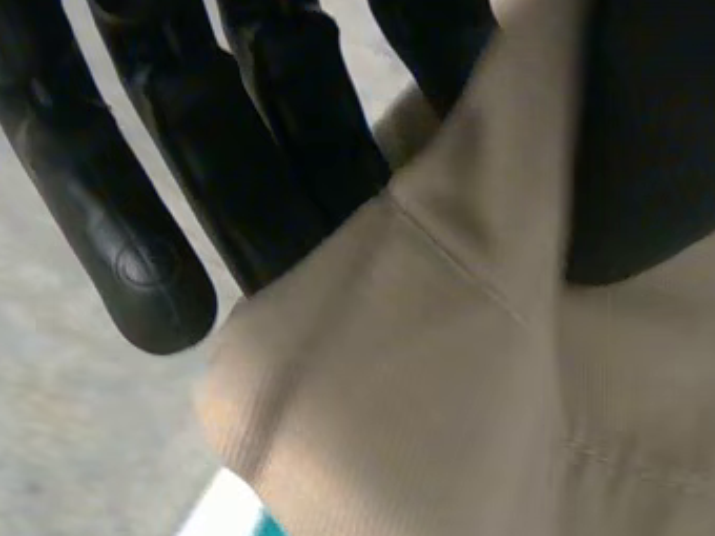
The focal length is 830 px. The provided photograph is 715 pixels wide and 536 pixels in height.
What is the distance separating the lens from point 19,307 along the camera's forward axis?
54.9 centimetres

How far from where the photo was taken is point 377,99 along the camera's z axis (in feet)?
2.16

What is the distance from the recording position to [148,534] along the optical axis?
563 mm

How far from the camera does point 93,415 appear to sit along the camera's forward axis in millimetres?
559

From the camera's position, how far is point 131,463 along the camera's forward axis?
1.851ft

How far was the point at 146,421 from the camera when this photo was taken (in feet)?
1.88

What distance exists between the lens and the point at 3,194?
1.814 feet

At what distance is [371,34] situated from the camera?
66.3 cm
